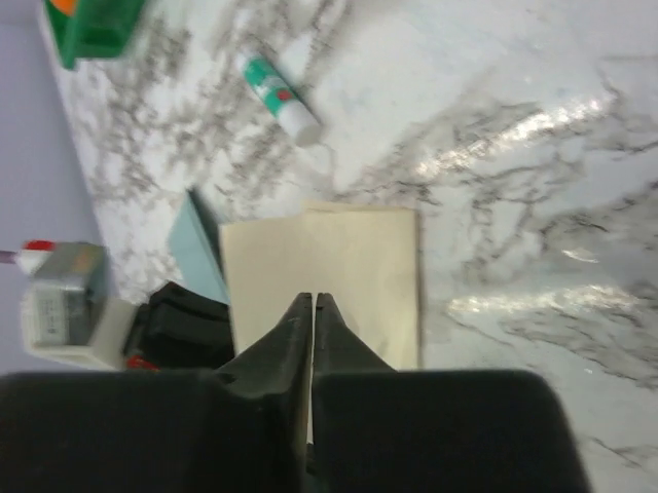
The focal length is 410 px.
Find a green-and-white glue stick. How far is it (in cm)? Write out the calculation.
Position in the image: (268, 84)
Endpoints: (266, 106), (290, 87)
Apparent size = sqrt((290 - 266)^2 + (106 - 87)^2) = 31 px
Physical size ≈ 2.0 cm
Depth = focal length * physical size / apparent size = 410 * 2.0 / 31 = 26.5 cm
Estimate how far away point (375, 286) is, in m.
0.246
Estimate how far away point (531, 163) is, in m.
0.167
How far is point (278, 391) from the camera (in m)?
0.064
